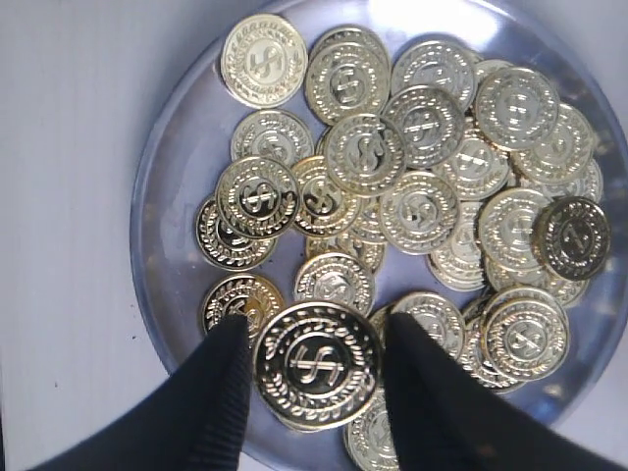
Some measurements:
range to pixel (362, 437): 194 millimetres
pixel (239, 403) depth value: 105 millimetres
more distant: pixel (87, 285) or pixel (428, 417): Pixel (87, 285)
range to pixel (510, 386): 205 millimetres
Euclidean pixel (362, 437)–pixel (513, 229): 104 millimetres
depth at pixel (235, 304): 196 millimetres
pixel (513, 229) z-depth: 200 millimetres
